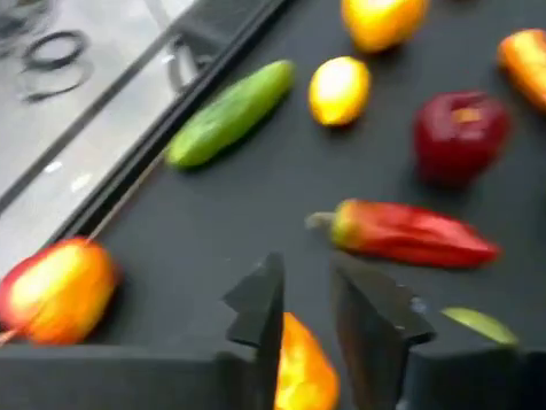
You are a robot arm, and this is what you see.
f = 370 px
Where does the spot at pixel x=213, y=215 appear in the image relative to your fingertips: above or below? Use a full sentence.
In the image, the spot at pixel x=213, y=215 is above the fingertips.
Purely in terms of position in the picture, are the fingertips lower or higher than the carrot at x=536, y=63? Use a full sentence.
In the picture, the fingertips appear lower than the carrot at x=536, y=63.
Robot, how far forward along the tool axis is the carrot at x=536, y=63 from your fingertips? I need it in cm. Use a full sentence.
Looking down the gripper's axis, the fingertips are behind the carrot at x=536, y=63 by 28.3 cm.
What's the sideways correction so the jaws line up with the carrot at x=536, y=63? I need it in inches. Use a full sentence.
The left/right gap between the gripper fingers and the carrot at x=536, y=63 measures 9.6 in right.
